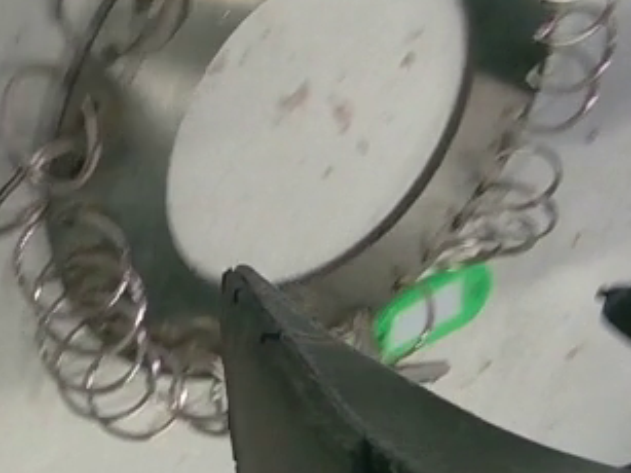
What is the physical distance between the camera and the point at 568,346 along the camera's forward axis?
0.362 m

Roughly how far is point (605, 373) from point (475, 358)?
0.332 feet

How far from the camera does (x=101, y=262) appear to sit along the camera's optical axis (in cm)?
18.6

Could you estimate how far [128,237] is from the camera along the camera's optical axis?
7.38 inches

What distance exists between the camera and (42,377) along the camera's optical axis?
19.3 centimetres

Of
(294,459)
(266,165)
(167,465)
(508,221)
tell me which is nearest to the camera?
(294,459)

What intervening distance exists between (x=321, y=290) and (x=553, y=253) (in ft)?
0.339

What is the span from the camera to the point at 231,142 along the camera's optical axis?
0.192 meters

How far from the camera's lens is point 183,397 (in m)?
0.230

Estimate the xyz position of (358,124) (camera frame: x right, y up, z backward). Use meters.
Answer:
(0.009, 0.027, -0.217)

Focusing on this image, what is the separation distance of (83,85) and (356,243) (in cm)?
10.2

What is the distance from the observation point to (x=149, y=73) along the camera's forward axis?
168 mm

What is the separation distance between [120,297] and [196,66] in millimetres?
55

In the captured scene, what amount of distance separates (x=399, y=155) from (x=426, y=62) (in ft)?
0.082

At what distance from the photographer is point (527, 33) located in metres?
0.240

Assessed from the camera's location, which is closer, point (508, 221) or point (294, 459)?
point (294, 459)

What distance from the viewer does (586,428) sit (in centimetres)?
42.0

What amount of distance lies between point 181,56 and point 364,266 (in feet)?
0.318

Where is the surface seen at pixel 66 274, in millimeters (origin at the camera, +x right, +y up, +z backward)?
(-52, -8, -181)

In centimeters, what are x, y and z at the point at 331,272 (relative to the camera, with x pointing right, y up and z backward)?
(0.3, -0.9, -24.1)

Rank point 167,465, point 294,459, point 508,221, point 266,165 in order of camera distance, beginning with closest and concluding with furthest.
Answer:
point 294,459 < point 266,165 < point 167,465 < point 508,221

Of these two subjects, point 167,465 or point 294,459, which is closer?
point 294,459
